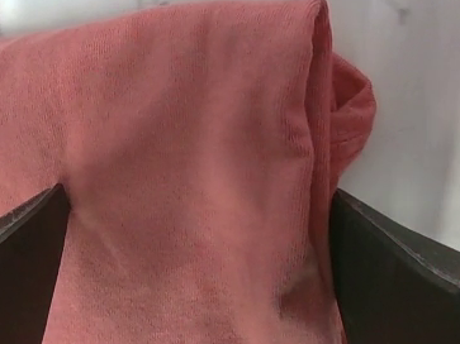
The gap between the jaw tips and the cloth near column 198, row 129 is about 1 inch.
